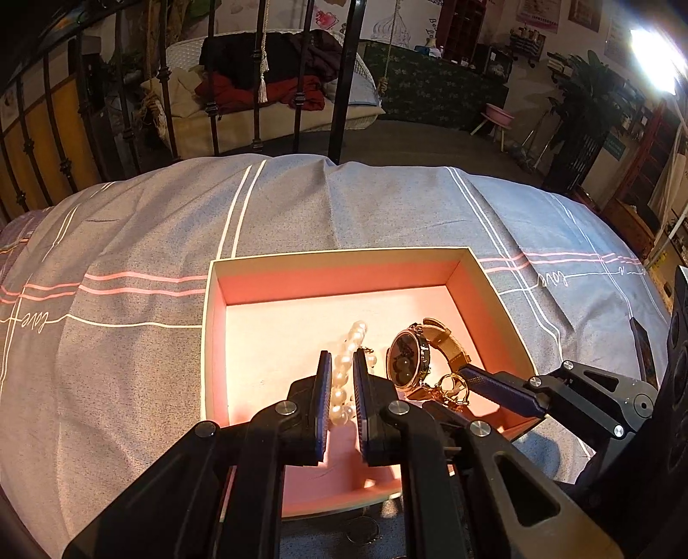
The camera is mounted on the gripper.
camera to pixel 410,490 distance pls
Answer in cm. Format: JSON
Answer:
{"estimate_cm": 4.7}
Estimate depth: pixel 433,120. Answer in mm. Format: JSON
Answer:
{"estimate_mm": 2057}
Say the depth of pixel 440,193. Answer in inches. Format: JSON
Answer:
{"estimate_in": 12.6}
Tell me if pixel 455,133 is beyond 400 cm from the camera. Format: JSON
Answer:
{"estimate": false}
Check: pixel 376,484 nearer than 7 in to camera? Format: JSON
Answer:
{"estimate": true}
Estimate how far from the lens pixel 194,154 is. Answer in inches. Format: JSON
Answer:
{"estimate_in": 34.0}
